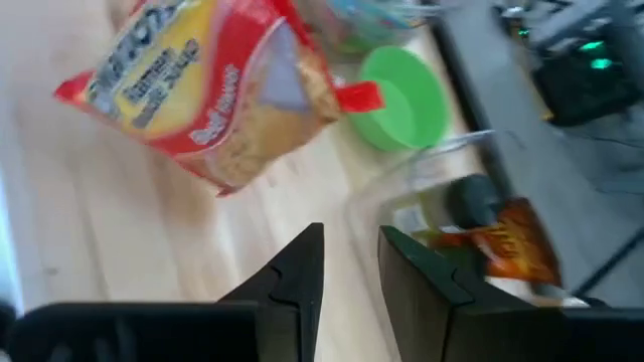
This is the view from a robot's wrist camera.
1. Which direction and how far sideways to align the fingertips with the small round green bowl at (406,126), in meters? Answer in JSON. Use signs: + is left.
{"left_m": -0.090}
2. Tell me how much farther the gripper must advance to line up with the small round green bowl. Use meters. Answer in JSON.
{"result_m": 0.298}
